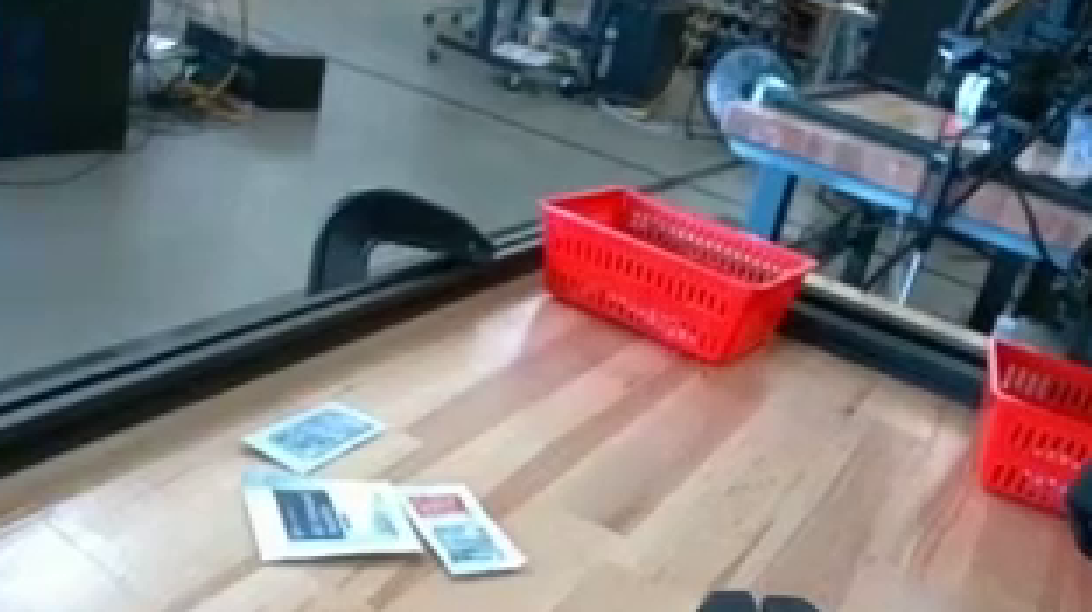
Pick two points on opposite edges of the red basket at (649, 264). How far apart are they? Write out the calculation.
Physical span ≈ 15.1 cm
Edges: (546, 226), (781, 318)
Apparent span = √((781 - 546)² + (318 - 226)²) = 252 px
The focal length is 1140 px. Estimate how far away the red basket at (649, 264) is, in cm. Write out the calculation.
Depth = focal length × physical span / apparent span = 1140 × 15.1 / 252 = 68.3 cm
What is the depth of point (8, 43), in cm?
270.9
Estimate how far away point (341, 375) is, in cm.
52.5
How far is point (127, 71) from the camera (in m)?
2.99
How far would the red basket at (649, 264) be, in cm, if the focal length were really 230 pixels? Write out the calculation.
Depth = focal length × physical span / apparent span = 230 × 15.1 / 252 = 13.8 cm
